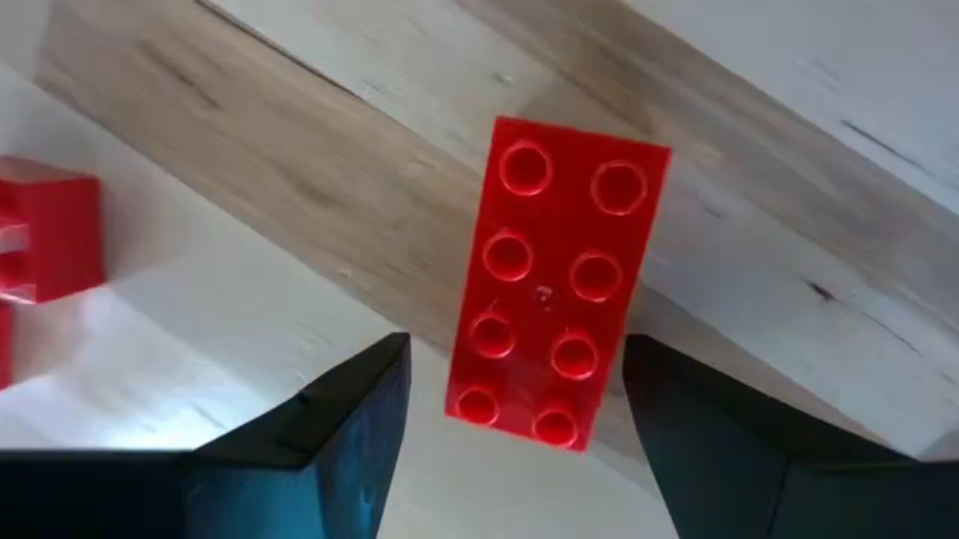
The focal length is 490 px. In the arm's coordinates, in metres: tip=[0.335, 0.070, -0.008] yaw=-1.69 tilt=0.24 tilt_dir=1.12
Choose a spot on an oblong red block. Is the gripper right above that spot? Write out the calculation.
Oblong red block: at (558, 285)
Where the gripper would land: (527, 358)
Gap right in the picture ≈ 0.008 m
Gap up in the picture ≈ 0.020 m
Picture right, in the arm's axes = (cos(yaw), sin(yaw)) = (cos(-1.69), sin(-1.69)) = (-0.119, -0.993)
Picture up, in the arm's axes = (-sin(yaw), cos(yaw)) = (0.993, -0.119)
Move = gap right * picture right + gap up * picture up = 0.008 * (-0.119, -0.993) + 0.020 * (0.993, -0.119) = (0.019, -0.010) m
Target = tip + move = (0.335, 0.070) + (0.019, -0.010) = (0.354, 0.060) m
Length of the move = sqrt(0.019^2 + (-0.010)^2) = 0.021 m
Lined up (within 0.02 m)? 0.021 >= 0.02, so no
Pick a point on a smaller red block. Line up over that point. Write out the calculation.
Smaller red block: at (48, 237)
Where the gripper would land: (527, 358)
Gap right in the picture ≈ -0.124 m
Gap up in the picture ≈ 0.024 m
Picture right, in the arm's axes = (cos(yaw), sin(yaw)) = (cos(-1.69), sin(-1.69)) = (-0.119, -0.993)
Picture up, in the arm's axes = (-sin(yaw), cos(yaw)) = (0.993, -0.119)
Move = gap right * picture right + gap up * picture up = -0.124 * (-0.119, -0.993) + 0.024 * (0.993, -0.119) = (0.039, 0.120) m
Target = tip + move = (0.335, 0.070) + (0.039, 0.120) = (0.374, 0.190) m
Length of the move = sqrt(0.039^2 + 0.120^2) = 0.126 m
Already lined up (within 0.02 m)? 0.126 >= 0.02, so no
